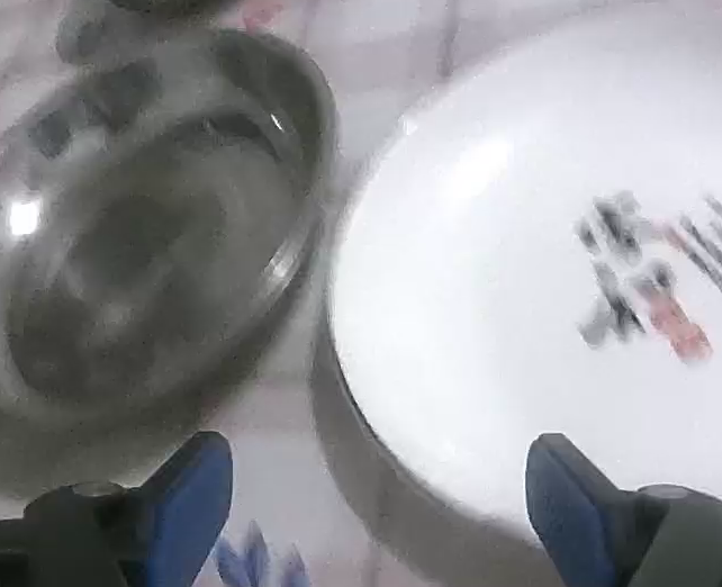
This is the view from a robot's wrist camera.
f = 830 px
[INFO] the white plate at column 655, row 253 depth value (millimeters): 238
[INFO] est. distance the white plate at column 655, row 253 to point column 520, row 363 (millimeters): 53
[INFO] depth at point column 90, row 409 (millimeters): 249
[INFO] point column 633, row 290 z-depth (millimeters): 234
